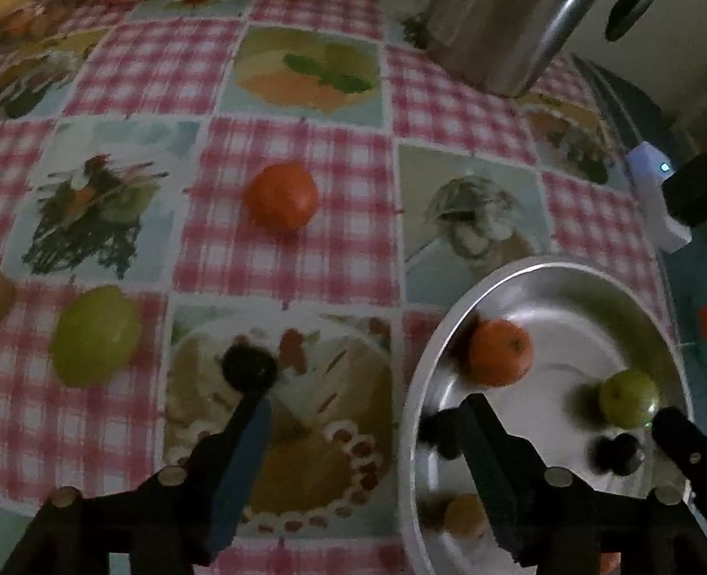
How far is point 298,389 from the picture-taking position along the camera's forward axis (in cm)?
18.6

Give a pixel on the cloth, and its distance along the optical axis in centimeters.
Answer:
[290,153], 23.4 centimeters

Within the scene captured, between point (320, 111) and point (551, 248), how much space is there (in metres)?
0.187

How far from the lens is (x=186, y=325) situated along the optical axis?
0.605ft

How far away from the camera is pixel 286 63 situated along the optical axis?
0.262m

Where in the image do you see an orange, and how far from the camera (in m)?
[282, 197], 0.190 m

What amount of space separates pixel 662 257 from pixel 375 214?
0.943 feet

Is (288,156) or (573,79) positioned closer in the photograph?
(288,156)

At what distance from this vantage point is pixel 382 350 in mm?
202

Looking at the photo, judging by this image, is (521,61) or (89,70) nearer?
(89,70)

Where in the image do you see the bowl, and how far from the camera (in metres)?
(481,292), 0.188 metres

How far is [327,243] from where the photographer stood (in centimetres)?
21.7

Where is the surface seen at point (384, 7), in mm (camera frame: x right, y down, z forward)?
(30, -288, 330)

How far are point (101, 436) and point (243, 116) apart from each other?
0.209m

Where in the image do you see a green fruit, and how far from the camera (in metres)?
(95, 337), 0.143 metres

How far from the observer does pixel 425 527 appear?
6.36 inches

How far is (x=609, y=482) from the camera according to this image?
199mm

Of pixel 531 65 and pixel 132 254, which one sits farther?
pixel 531 65

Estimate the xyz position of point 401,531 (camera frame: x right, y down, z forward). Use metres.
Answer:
(0.020, 0.102, 0.141)

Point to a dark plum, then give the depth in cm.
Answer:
(247,363), 16.6 cm

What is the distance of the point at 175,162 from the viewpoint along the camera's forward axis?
21.5cm

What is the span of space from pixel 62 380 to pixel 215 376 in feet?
0.259
